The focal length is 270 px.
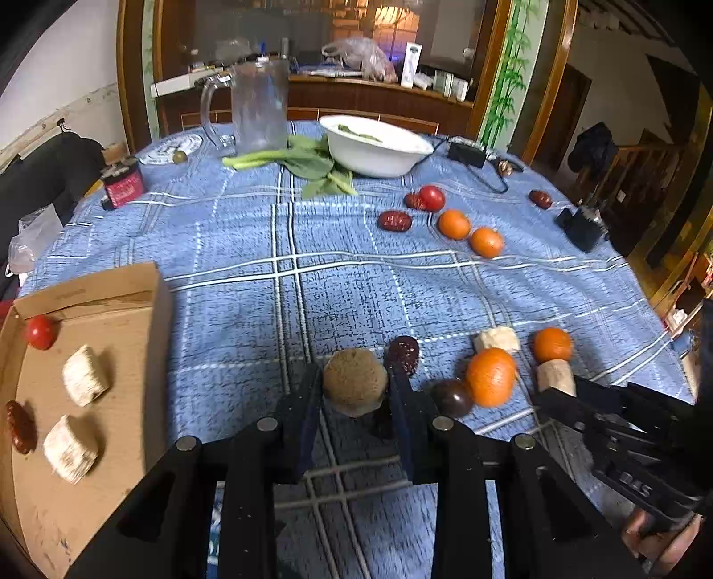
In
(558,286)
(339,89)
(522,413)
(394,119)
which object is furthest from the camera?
(394,119)

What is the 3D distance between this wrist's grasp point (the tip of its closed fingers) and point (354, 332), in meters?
0.050

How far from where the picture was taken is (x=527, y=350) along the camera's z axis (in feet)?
0.607

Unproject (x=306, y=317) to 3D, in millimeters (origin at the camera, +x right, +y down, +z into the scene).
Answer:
(-33, 11, 182)

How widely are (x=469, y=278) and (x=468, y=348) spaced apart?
75mm

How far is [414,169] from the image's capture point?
36.2 centimetres

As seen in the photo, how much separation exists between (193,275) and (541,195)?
507mm

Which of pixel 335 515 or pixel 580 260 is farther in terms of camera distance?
pixel 580 260

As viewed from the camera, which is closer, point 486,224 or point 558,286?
point 558,286

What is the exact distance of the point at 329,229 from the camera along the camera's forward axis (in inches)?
9.59

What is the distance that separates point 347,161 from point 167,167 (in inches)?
11.26

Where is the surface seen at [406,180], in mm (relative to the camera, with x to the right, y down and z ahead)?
(67, -157, 330)

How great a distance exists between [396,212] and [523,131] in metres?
0.993

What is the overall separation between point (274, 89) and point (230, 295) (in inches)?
10.95

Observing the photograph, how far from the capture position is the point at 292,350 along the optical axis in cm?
16.5

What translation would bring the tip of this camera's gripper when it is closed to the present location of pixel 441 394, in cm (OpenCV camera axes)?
(4.6, 1.6, 0.5)

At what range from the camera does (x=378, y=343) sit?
176mm

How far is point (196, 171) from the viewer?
30.6 cm

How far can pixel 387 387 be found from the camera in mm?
113

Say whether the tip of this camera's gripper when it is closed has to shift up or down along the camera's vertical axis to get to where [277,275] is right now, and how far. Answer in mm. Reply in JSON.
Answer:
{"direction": "up", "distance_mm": 54}

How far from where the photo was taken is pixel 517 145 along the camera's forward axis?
823 millimetres

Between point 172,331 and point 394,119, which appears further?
point 394,119

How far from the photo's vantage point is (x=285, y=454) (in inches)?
2.77

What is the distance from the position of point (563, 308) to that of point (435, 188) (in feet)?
0.626

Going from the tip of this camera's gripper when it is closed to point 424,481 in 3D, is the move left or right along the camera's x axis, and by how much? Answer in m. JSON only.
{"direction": "right", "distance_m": 0.021}

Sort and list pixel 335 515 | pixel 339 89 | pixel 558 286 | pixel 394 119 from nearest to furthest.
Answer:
pixel 335 515 → pixel 558 286 → pixel 339 89 → pixel 394 119

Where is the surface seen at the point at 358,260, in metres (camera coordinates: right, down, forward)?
(0.003, -0.032, 0.221)
